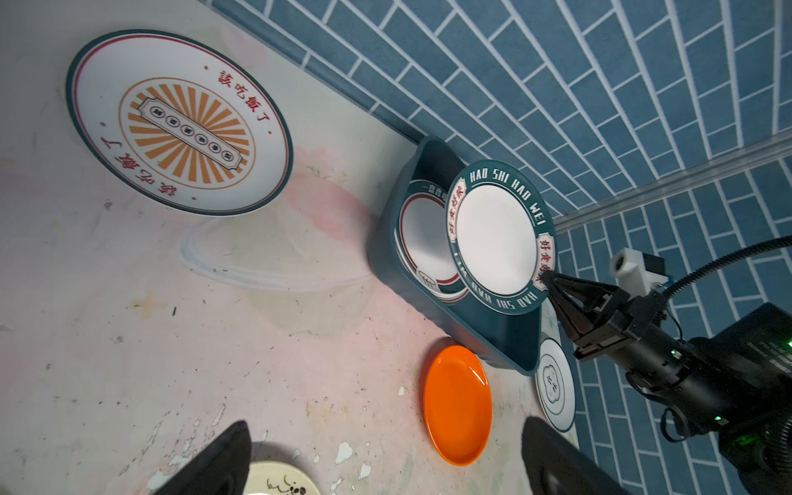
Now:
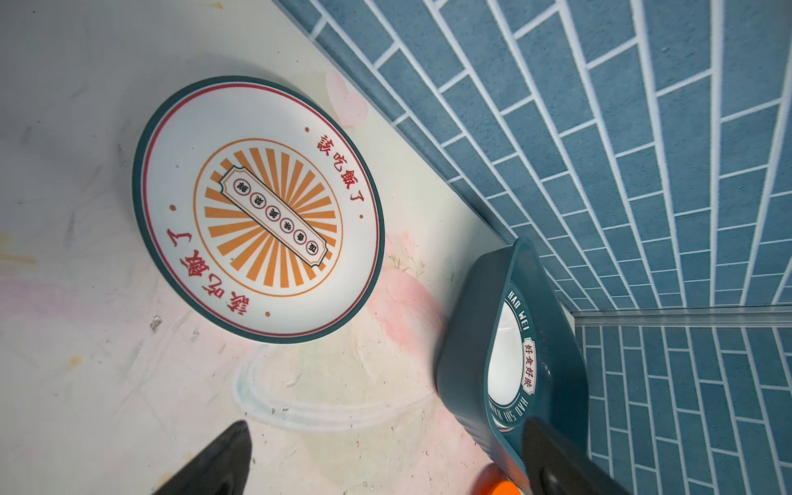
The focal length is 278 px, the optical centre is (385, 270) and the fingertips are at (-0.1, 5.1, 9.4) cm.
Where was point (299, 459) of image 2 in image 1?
[244, 305]
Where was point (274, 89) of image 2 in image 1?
[170, 37]
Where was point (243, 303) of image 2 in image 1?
[172, 190]
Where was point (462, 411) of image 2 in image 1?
[393, 281]
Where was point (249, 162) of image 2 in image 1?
[160, 94]
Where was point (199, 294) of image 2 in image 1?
[134, 179]
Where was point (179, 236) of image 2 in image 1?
[112, 142]
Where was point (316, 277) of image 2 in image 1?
[235, 177]
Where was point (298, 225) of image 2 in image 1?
[211, 139]
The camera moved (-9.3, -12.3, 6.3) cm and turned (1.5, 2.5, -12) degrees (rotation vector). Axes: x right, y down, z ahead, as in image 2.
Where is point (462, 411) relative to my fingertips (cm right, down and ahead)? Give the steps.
In image 1: (393, 281)
Lens distortion: small
With the camera's turn undone = (393, 281) rotated by (-1.5, -2.5, 12) degrees = (378, 288)
Parallax in y = 288 − 411 = -123 px
Pixels from centre = 288 − 270 = 18 px
Depth = (focal length × move down − pixels from centre × move ahead) ÷ parallax = (278 × (-12.3) − 18 × 6.3) ÷ (-123) = (-3419.4 − 113.4) ÷ (-123) = -3532.8 ÷ (-123) = 28.7 cm
Right of the camera ≈ 8.0 cm
Down from the camera ≈ 13.5 cm
Offset = (right, down, depth) − fingertips = (8.0, 13.5, 28.7) − (-0.1, 5.1, 9.4) = (8.1, 8.4, 19.3) cm
Is that point where the fingertips would close? no
